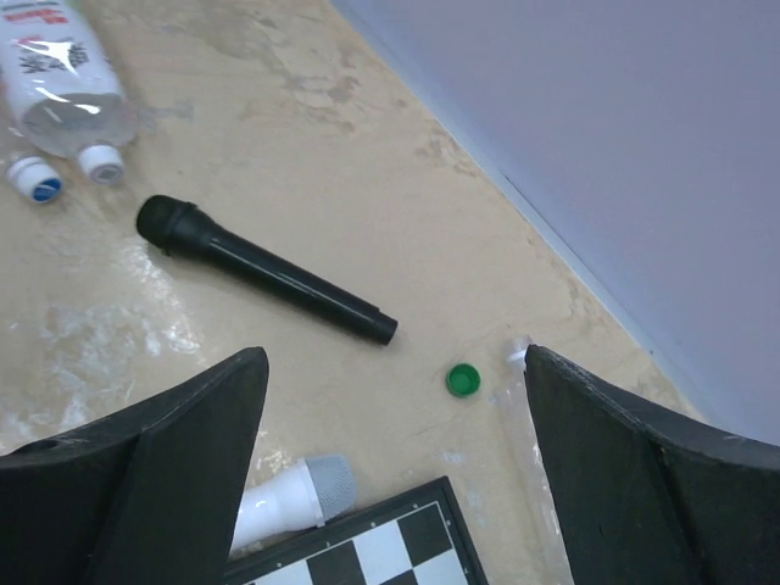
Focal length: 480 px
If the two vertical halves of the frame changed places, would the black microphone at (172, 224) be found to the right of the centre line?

yes

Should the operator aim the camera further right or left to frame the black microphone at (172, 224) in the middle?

left

